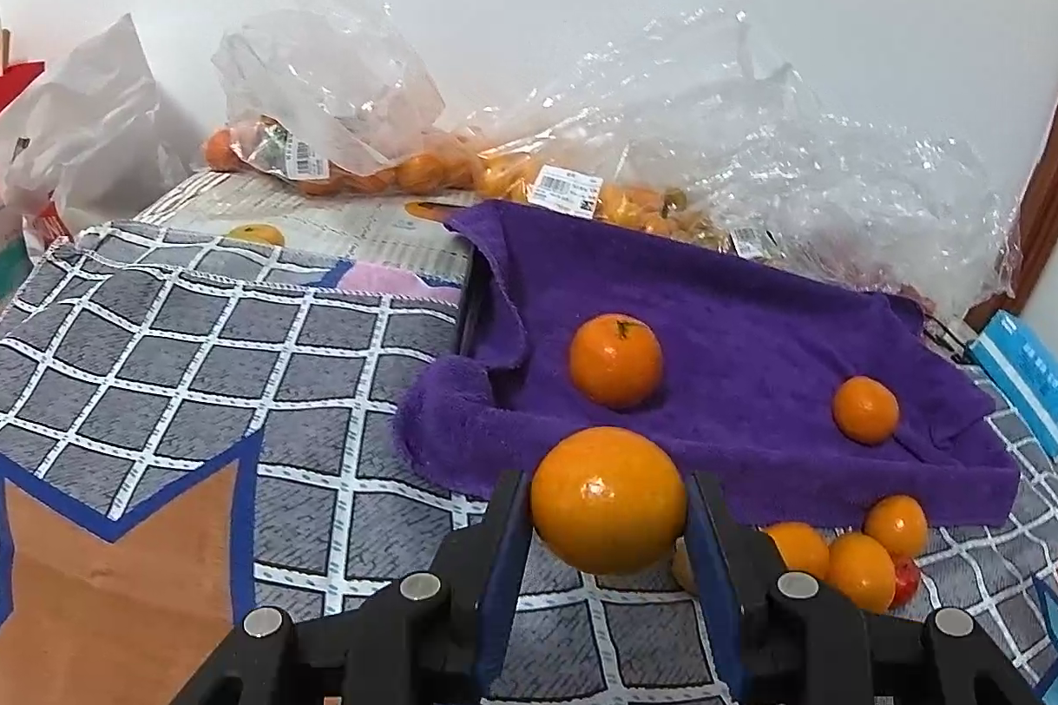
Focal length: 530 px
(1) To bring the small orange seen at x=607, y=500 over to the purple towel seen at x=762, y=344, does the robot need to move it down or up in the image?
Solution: up
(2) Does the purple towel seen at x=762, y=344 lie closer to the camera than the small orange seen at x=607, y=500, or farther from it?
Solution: farther
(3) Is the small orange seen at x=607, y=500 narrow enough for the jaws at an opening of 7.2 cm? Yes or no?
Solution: yes
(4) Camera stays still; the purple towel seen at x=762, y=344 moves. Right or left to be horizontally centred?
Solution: left
